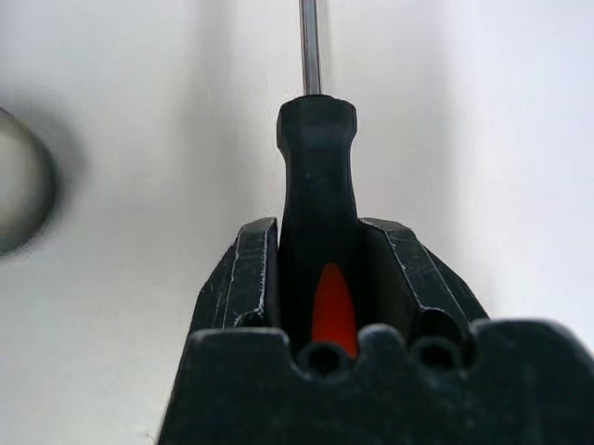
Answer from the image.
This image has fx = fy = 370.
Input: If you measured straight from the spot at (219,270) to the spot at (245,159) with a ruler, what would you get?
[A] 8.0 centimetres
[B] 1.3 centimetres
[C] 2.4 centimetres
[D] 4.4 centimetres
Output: [A]
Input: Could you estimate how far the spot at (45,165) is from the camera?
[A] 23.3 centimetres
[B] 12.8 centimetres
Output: [B]
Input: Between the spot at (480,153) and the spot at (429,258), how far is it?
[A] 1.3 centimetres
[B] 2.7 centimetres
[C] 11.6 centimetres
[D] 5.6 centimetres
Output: [C]
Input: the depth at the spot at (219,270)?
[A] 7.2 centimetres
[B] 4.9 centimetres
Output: [A]
